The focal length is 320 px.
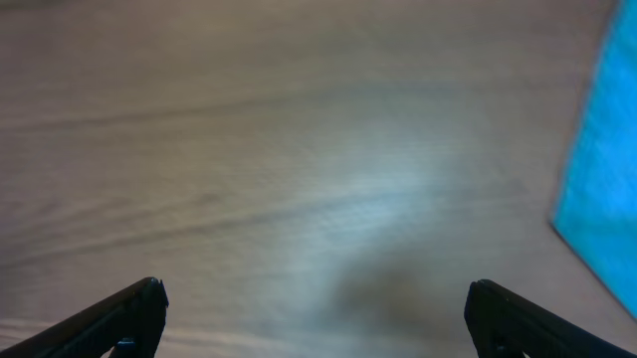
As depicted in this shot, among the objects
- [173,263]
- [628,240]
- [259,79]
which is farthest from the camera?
[259,79]

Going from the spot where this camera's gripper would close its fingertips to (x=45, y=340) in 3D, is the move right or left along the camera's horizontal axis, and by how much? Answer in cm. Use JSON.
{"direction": "left", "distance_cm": 4.9}

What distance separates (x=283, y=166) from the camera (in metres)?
0.297

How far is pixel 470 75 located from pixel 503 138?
63 mm

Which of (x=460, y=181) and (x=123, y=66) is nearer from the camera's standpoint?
(x=460, y=181)

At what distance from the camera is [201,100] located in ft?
1.078

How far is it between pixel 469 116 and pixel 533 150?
56 mm

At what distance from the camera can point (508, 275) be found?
24.5 centimetres

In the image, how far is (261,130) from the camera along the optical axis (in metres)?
0.309

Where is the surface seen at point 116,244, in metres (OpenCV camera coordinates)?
(-0.195, 0.066, 0.315)

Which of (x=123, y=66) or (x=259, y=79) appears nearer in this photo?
(x=259, y=79)

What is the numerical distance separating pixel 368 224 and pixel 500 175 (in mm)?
113

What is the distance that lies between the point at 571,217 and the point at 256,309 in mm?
260

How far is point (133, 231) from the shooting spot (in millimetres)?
315

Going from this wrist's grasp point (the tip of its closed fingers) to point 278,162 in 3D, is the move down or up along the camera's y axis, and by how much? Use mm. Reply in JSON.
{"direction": "up", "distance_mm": 49}

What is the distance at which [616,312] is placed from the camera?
0.745 ft

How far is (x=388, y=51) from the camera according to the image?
0.299 meters

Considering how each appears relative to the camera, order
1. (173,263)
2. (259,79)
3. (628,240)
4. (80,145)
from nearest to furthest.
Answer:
(628,240) → (173,263) → (259,79) → (80,145)

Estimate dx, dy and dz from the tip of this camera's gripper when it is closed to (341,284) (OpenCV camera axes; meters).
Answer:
(0.022, 0.054, 0.172)

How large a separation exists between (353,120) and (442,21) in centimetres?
12.3

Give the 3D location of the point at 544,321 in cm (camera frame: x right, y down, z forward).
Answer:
(4.7, 3.0, 6.6)

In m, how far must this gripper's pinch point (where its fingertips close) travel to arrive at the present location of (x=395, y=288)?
0.184

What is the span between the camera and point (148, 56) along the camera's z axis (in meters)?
0.353

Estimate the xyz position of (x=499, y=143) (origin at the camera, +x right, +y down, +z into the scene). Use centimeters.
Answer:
(15.1, -2.8, 26.5)

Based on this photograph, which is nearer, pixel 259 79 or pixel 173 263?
pixel 173 263

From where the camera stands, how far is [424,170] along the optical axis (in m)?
0.272

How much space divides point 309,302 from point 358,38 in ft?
0.806
